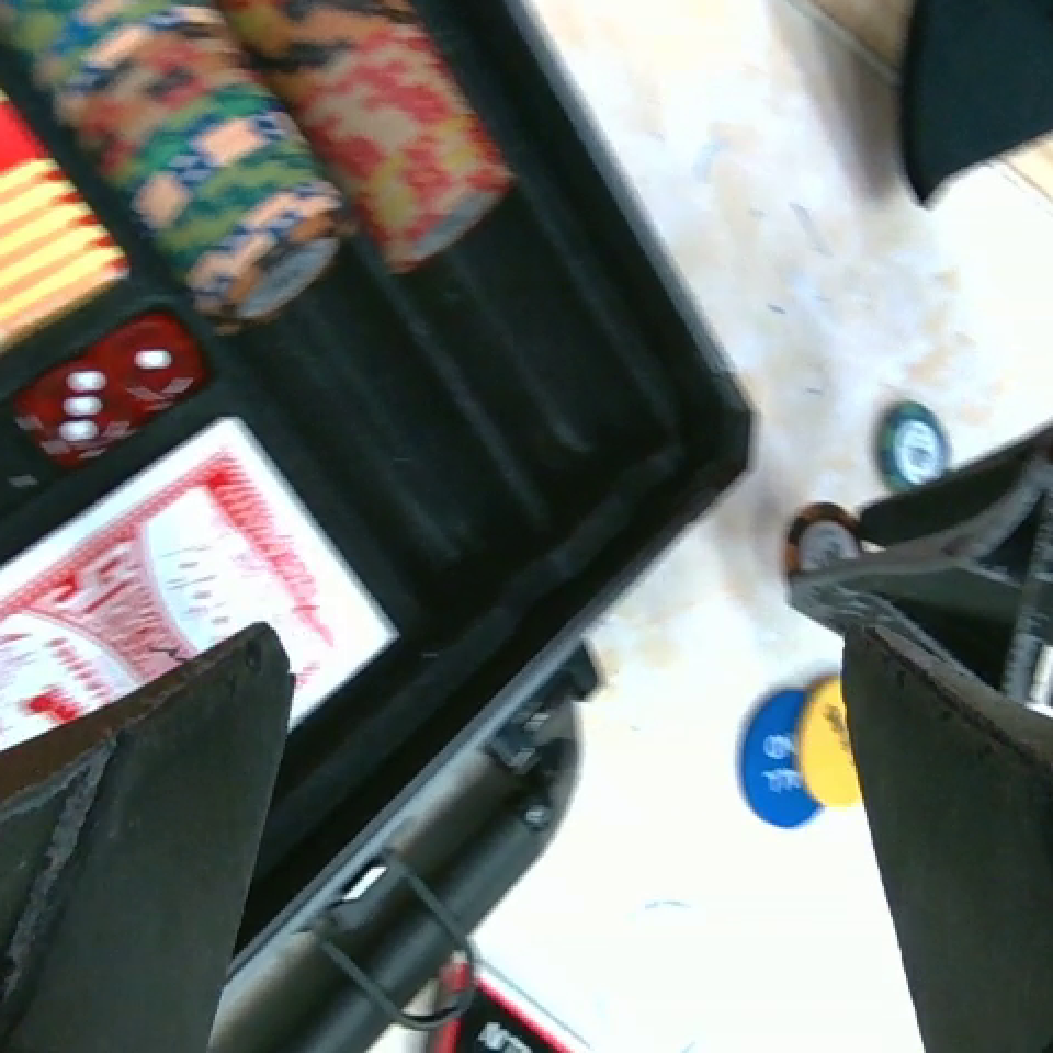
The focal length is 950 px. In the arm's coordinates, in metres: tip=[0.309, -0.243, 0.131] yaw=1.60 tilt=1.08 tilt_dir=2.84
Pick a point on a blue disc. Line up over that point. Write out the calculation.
Blue disc: pixel (777, 795)
Spot straight below the gripper: (362, 645)
Gap right in the picture ≈ 0.166 m
Gap up in the picture ≈ -0.052 m
Picture right, in the arm's axes = (cos(yaw), sin(yaw)) = (cos(1.60), sin(1.60)) = (-0.029, 1.000)
Picture up, in the arm's axes = (-sin(yaw), cos(yaw)) = (-1.000, -0.029)
Move = gap right × picture right + gap up × picture up = 0.166 × (-0.029, 1.000) + (-0.052) × (-1.000, -0.029) = (0.047, 0.168) m
New position = tip + move = (0.309, -0.243) + (0.047, 0.168) = (0.356, -0.075) m
Distance to move = √(0.047² + 0.168²) = 0.174 m
Lined up to begin with (within 0.02 m)? 0.174 ≥ 0.02, so no
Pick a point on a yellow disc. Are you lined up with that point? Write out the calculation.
Yellow disc: pixel (823, 740)
Spot straight below the gripper: (362, 645)
Gap right in the picture ≈ 0.184 m
Gap up in the picture ≈ -0.033 m
Picture right, in the arm's axes = (cos(yaw), sin(yaw)) = (cos(1.60), sin(1.60)) = (-0.029, 1.000)
Picture up, in the arm's axes = (-sin(yaw), cos(yaw)) = (-1.000, -0.029)
Move = gap right × picture right + gap up × picture up = 0.184 × (-0.029, 1.000) + (-0.033) × (-1.000, -0.029) = (0.028, 0.185) m
New position = tip + move = (0.309, -0.243) + (0.028, 0.185) = (0.337, -0.058) m
Distance to move = √(0.028² + 0.185²) = 0.187 m
Lined up (within 0.02 m)? 0.187 ≥ 0.02, so no
